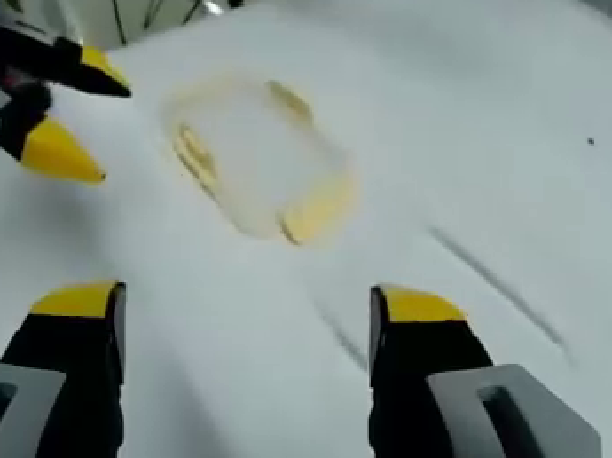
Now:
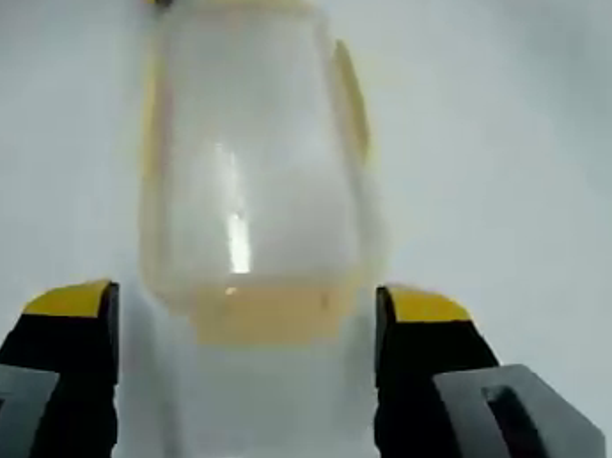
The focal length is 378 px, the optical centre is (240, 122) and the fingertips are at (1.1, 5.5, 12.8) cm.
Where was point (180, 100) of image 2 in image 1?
[212, 152]
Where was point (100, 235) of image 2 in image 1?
[199, 257]
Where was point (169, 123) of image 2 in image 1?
[213, 167]
